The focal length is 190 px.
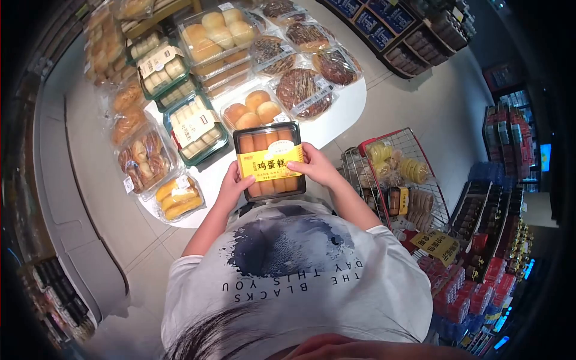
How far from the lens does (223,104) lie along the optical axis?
2.031 feet

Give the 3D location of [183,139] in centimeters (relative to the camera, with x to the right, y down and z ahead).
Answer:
(-27.9, -10.8, 45.8)

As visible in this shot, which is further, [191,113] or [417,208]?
[417,208]

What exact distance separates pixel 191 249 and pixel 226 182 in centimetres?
17.5

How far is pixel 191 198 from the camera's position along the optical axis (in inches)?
22.74

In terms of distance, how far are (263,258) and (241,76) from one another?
2.110ft

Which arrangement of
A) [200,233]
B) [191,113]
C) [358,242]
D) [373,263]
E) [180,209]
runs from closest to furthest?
[373,263] → [358,242] → [200,233] → [191,113] → [180,209]

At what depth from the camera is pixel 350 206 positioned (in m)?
0.36

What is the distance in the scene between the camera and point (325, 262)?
0.22 metres

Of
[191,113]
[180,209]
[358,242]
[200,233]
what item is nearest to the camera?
[358,242]

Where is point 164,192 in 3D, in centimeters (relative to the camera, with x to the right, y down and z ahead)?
(-42.2, 5.4, 56.4)

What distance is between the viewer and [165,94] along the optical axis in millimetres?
453

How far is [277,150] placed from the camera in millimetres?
360

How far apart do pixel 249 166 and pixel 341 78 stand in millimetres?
628

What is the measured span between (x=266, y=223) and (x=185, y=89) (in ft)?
1.65

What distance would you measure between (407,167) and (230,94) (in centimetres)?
86.3

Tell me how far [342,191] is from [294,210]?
11.0cm

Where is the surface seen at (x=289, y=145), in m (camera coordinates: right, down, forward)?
(0.014, -0.062, 0.357)

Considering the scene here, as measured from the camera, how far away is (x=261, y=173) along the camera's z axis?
373 millimetres

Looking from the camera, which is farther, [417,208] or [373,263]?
[417,208]

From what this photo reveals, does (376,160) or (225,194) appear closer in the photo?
(225,194)

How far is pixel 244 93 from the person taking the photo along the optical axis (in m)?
0.63

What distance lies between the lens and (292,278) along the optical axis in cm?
20.8
